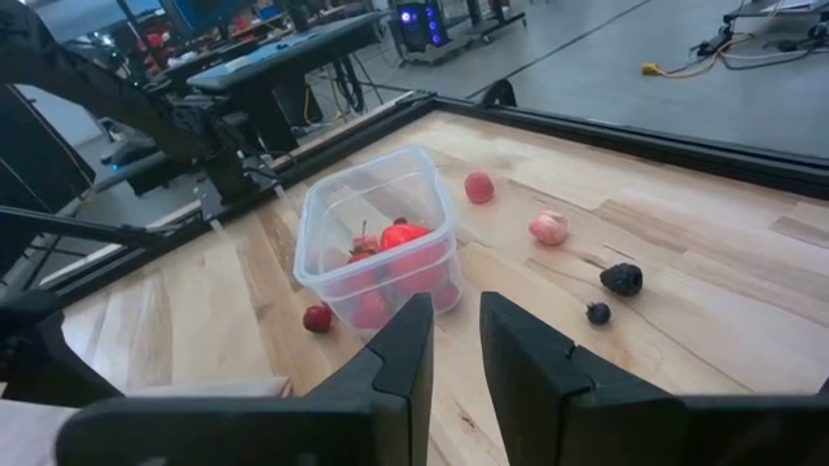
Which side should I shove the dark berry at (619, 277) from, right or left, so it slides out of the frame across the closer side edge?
left
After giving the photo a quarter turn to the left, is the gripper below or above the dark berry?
below
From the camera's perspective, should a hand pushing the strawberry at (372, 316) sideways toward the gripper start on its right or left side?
left
